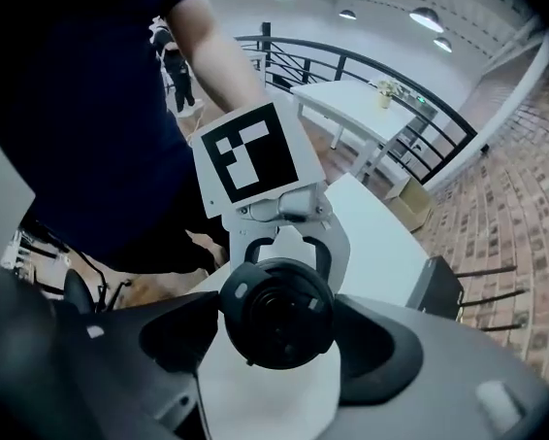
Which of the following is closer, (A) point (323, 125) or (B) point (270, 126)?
(B) point (270, 126)

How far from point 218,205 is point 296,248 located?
232 mm

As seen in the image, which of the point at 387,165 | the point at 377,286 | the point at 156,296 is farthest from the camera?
the point at 387,165

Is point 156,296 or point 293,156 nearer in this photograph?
point 293,156

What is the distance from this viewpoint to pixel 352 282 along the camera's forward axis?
0.275 metres

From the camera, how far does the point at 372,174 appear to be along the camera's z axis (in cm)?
129.9

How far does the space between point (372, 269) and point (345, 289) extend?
0.275 ft

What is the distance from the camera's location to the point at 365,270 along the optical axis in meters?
0.284

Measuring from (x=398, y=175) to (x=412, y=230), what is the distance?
0.672m

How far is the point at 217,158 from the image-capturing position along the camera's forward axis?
0.093m

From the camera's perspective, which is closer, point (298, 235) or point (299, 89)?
point (298, 235)

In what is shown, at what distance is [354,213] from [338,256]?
10.44 inches

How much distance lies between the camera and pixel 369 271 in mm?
283

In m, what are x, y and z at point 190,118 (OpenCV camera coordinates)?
(-1.108, -1.327, 1.562)

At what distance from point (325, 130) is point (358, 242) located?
1.833 metres

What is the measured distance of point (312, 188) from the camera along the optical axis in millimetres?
97

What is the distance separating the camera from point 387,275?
0.276 meters

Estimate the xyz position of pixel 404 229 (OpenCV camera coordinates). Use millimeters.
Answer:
(361, 25, 322)

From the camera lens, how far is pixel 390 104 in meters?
0.678

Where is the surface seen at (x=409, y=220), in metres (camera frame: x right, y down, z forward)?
(1.020, -0.005, 0.860)

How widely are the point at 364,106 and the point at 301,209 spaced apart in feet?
3.074

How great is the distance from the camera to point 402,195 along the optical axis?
106.6 centimetres

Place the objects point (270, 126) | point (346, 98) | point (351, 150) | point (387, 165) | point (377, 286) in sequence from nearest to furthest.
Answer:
point (270, 126), point (377, 286), point (346, 98), point (387, 165), point (351, 150)
